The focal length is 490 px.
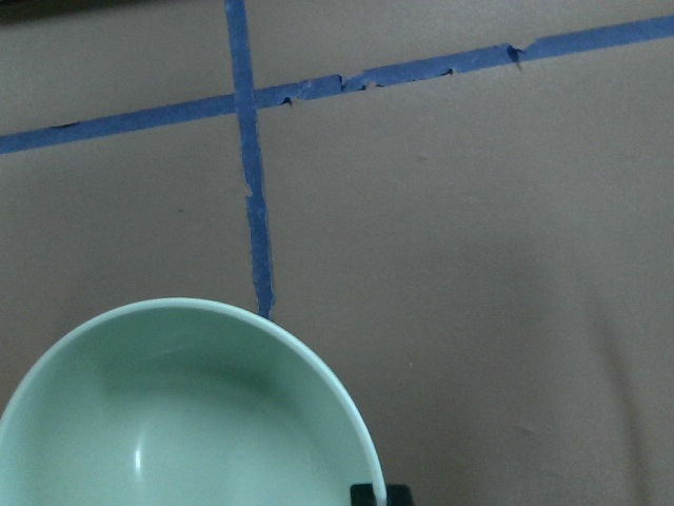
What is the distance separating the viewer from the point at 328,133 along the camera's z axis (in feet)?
0.754

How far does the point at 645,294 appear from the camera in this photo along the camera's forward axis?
20.5cm

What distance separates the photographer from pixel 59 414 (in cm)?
19.0

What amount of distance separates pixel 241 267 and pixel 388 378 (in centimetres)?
8.4

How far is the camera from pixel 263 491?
0.202m

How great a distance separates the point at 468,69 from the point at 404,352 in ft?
0.434

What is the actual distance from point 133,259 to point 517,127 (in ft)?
0.625

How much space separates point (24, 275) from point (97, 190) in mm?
56

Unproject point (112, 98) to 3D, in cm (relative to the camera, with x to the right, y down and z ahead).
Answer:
(-11.4, -7.7, 24.6)

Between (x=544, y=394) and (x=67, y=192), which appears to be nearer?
(x=544, y=394)

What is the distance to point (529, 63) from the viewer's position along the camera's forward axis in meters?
0.221

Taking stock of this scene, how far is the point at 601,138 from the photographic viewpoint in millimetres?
214

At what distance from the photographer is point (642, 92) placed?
0.213 metres

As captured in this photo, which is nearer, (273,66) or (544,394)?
(544,394)

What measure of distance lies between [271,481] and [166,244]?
0.118 meters

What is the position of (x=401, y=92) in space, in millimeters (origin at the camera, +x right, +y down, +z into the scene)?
(30, -74, 227)

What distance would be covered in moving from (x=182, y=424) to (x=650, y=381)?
0.196 metres

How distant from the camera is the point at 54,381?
18.6 cm

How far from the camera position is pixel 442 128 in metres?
0.223

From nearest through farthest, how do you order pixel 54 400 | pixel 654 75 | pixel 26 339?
pixel 54 400
pixel 654 75
pixel 26 339

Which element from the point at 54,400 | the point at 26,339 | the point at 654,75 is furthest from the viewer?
the point at 26,339

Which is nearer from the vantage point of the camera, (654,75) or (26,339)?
(654,75)

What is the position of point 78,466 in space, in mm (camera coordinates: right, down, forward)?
(-104, 86, 195)
